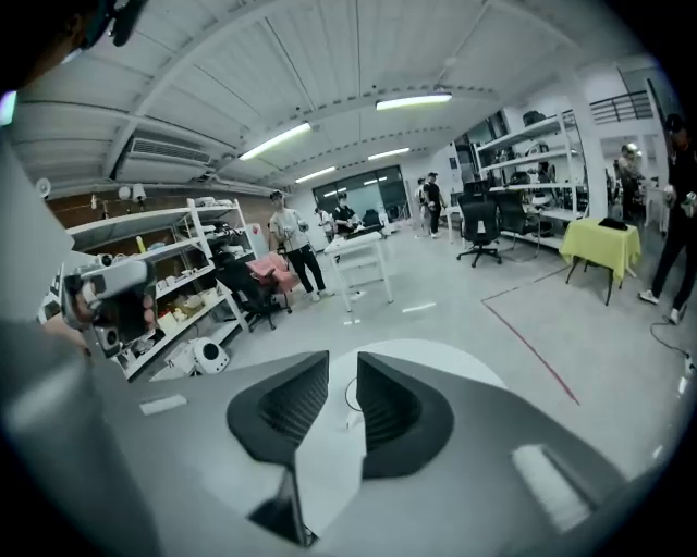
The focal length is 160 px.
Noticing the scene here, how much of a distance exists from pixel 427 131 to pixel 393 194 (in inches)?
87.52

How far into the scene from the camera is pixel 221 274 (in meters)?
1.675

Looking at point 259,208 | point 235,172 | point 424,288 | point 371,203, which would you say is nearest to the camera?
point 424,288

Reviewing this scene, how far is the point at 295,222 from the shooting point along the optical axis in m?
2.235

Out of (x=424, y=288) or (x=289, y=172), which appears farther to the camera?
(x=289, y=172)

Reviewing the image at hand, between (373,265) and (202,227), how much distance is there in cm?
296.5

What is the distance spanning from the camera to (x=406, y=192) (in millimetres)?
5084

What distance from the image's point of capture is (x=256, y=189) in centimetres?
391.7

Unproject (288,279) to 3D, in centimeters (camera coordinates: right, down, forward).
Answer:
(-93.4, 8.0, 256.1)

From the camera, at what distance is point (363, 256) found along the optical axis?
6.191 ft

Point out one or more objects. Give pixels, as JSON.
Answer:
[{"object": "cup", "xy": [350, 395]}]

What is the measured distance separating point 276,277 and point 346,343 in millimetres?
1571

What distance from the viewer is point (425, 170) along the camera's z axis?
15.906 ft

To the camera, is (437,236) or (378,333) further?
(437,236)

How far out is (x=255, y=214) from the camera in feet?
13.437

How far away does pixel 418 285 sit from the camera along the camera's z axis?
2027 mm

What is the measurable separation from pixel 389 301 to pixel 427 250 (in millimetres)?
1894

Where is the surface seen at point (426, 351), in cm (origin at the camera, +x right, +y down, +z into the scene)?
(22.3, 21.8, 40.9)
